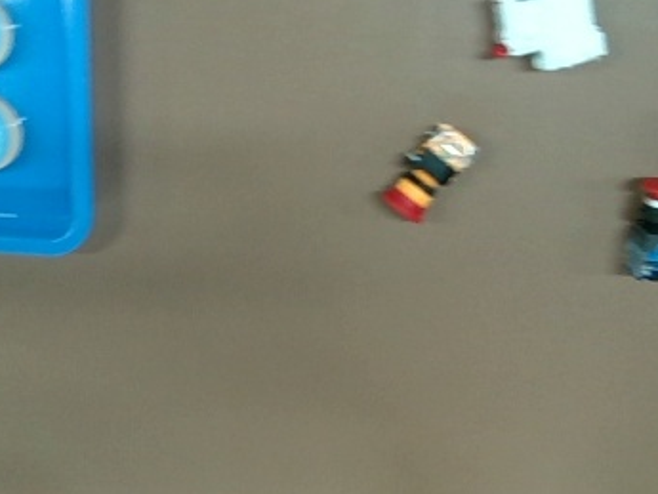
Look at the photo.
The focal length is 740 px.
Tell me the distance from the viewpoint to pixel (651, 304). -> 62.8 cm
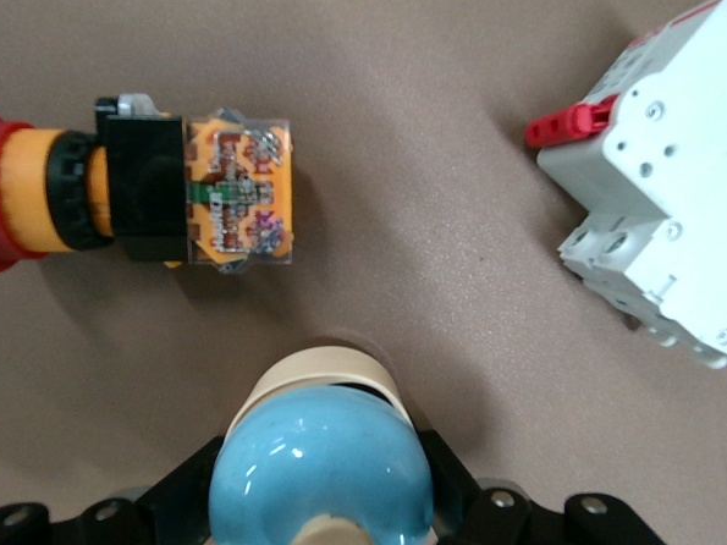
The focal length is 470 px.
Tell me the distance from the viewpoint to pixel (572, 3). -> 12.8 cm
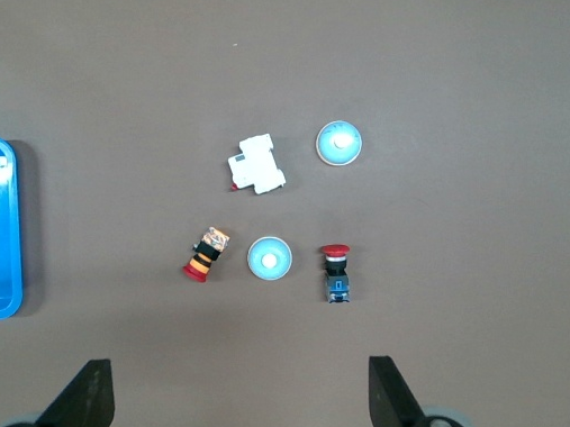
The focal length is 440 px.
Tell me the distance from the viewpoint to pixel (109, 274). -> 64.0 cm
